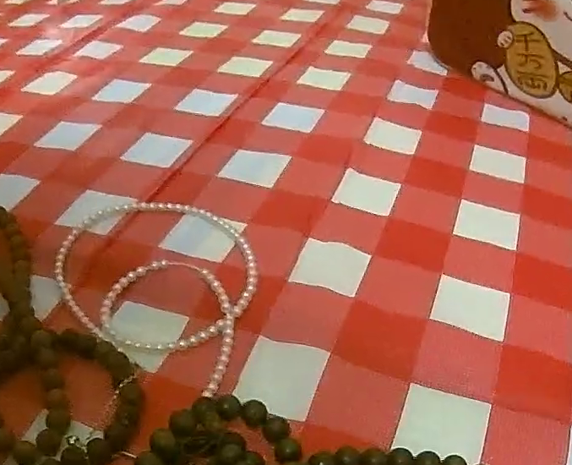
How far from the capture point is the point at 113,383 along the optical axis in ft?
0.64

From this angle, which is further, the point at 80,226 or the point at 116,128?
the point at 116,128

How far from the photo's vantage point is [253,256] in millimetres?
245

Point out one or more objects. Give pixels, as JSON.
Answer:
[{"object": "white pearl necklace", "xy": [160, 281]}, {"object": "dark bead necklace", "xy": [358, 462]}]

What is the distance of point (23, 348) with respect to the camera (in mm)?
203

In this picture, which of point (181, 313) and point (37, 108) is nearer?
point (181, 313)

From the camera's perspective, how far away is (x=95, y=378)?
198 millimetres

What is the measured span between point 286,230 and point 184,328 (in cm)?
6.5

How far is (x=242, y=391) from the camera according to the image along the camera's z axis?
0.634 feet

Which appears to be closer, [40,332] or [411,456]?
[411,456]

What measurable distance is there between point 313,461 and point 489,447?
0.180 feet

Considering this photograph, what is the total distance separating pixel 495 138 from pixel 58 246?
22.6 centimetres

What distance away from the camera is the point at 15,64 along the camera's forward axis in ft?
1.34

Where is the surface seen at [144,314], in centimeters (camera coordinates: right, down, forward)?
(-5.1, 2.8, 22.0)

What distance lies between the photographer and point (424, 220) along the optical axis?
0.874ft

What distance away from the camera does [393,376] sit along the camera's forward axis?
0.20m

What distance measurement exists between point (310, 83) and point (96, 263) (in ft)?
0.61

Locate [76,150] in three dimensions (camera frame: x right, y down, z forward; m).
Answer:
(-0.106, -0.044, 0.310)
